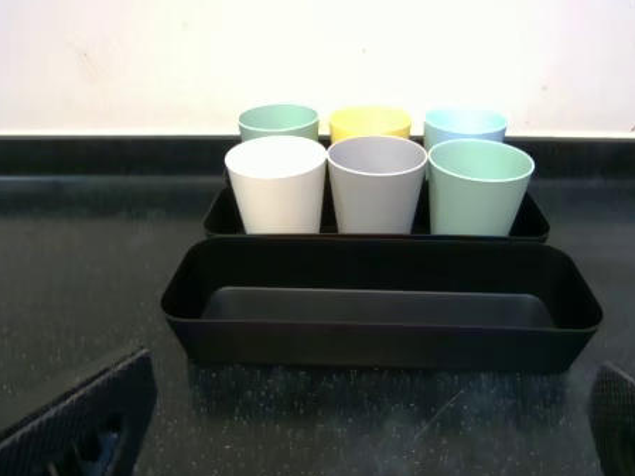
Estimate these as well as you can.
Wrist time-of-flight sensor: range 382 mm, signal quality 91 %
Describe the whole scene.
Two black trays sit one behind the other on a dark, speckled surface in front of a pale wall. The front tray is empty, while the back one holds two rows of plain cups in white, grey, yellow, blue and shades of green. Dark gripper fingers show at the lower left and right edges.
I want to know how far point (413, 459) is from the empty black tray @ (372, 345). (Unit: inches)
2.6
How far apart are point (521, 10) and point (204, 102) in real space, point to point in inches?
12.9
Which one is more distant from the lens: point (19, 391) or point (473, 449)?
point (19, 391)
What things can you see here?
Six cups in different colours, two black trays, a dark speckled surface, a pale wall and parts of the gripper at the edges.
What's the depth to the empty black tray @ (372, 345) in inches?
10.8
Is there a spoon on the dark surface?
No, there isn't.
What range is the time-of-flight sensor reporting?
The time-of-flight sensor is reporting a range of 382 mm.
